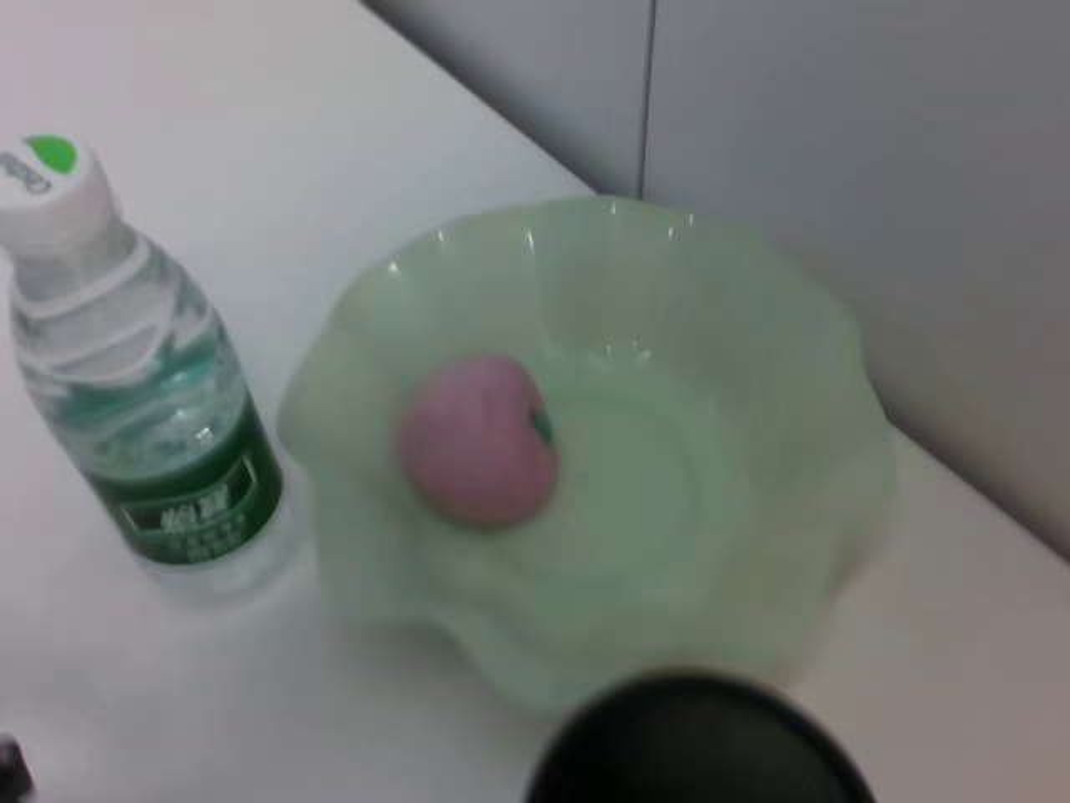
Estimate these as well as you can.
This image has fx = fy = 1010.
**in this photo, which way does the fruit plate at pixel (x=736, y=504) have to slide to end up at the bottle: right or left?**
left

**Is the fruit plate at pixel (x=736, y=504) more than 4 inches wide from edge to edge?**
Yes.

